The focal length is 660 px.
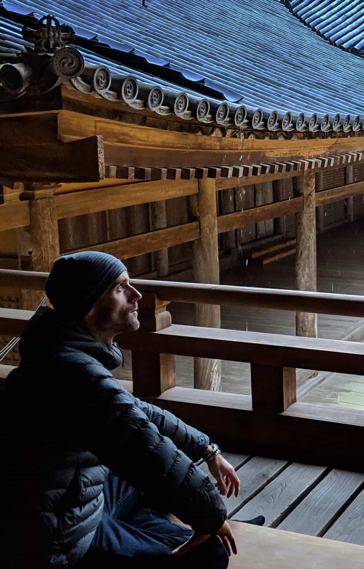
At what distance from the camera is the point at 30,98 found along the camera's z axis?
320 cm

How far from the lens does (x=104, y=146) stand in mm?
3758

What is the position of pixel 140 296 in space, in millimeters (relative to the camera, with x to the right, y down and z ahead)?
(-125, 35, 2004)

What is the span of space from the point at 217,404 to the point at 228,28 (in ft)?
23.3

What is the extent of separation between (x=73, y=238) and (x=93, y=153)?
5.77m

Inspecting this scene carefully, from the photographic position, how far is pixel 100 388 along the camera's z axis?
5.74 ft

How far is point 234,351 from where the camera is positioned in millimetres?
3098

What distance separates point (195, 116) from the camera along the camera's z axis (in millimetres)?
4129

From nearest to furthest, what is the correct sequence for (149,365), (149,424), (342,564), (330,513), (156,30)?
(149,424), (342,564), (330,513), (149,365), (156,30)

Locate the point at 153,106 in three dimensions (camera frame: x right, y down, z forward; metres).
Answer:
(-0.16, -0.98, 3.65)

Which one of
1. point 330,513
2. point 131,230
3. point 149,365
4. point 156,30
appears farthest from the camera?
point 131,230

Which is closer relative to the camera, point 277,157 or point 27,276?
point 27,276

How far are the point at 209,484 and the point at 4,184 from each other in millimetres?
2488

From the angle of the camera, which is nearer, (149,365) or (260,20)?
(149,365)

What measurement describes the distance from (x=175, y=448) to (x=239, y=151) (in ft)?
12.9

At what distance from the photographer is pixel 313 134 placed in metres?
6.20

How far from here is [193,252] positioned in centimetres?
684

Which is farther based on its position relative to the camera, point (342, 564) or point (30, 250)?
point (30, 250)

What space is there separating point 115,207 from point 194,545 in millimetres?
4595

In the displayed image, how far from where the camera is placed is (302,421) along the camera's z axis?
9.90ft

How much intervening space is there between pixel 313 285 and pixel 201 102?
5144 millimetres

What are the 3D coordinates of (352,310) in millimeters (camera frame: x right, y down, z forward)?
(726, 109, 2830)

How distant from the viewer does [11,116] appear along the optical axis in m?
3.33
